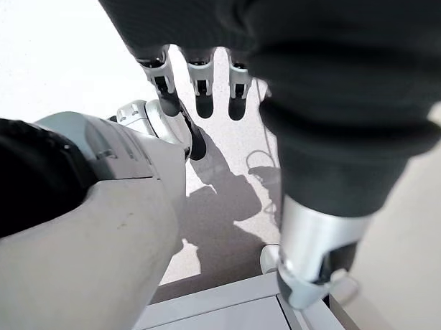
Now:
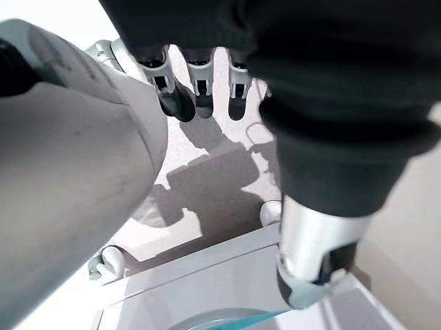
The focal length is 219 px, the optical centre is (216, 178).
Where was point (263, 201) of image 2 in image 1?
[265, 244]
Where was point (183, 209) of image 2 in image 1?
[182, 244]
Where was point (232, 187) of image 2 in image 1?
[233, 225]
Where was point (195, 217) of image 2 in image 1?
[193, 250]
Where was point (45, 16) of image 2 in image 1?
[78, 57]
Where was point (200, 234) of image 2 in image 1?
[198, 272]
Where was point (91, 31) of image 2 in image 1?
[118, 74]
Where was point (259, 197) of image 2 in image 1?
[260, 239]
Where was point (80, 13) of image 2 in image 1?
[111, 57]
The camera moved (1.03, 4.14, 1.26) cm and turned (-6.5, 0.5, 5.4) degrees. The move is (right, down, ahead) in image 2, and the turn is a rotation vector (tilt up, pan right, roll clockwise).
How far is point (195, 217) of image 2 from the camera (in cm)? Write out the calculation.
Same point in image 1: (193, 250)
Lens distortion: small
Without the rotation = (193, 250) rotated by (6.5, -0.5, -5.4) degrees = (197, 225)
Shift in y = 225 - 217 = 8 px, too small to triangulate
Depth by eye ≈ 77.7 cm
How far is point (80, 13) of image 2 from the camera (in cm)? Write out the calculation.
Same point in image 1: (111, 57)
Lens distortion: small
Without the rotation = (111, 57) rotated by (6.5, -0.5, -5.4) degrees = (88, 33)
Shift in y = 33 - 13 = 20 px
Pixels from centre = 33 - 178 = -145 px
Depth = (focal length * move down - pixels from centre * move ahead) / shift = (219 * 4.14 - (-145) * 1.26) / 20 = (906.66 - (-182.7)) / 20 = 1089.36 / 20 = 54.5 cm
